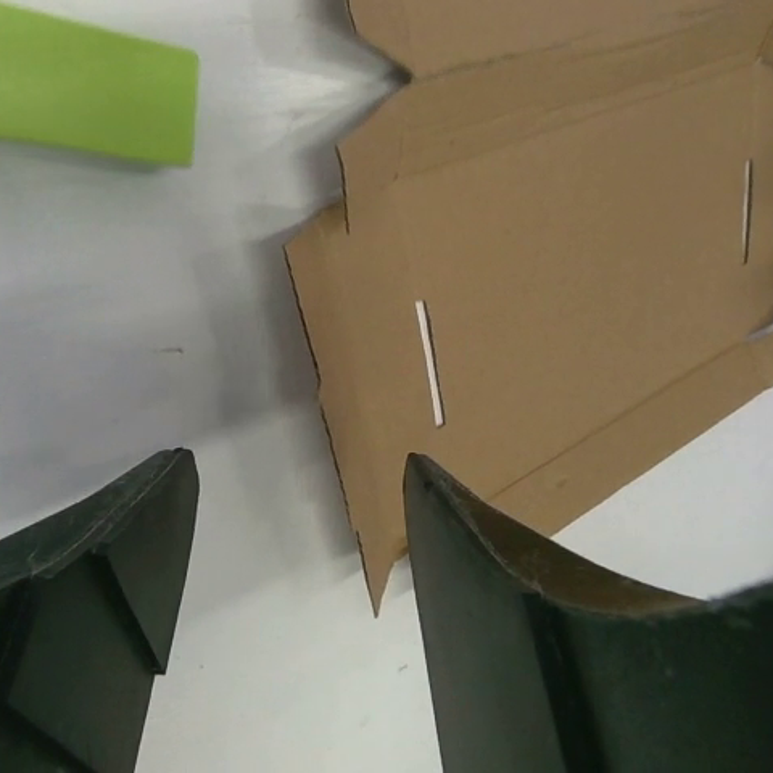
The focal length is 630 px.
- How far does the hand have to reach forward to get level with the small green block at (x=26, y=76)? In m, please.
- 0.043 metres
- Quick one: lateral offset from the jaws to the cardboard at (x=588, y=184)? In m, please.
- right 0.107 metres
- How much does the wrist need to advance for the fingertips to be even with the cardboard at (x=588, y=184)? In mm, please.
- 133 millimetres
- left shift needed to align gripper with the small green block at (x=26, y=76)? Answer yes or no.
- yes
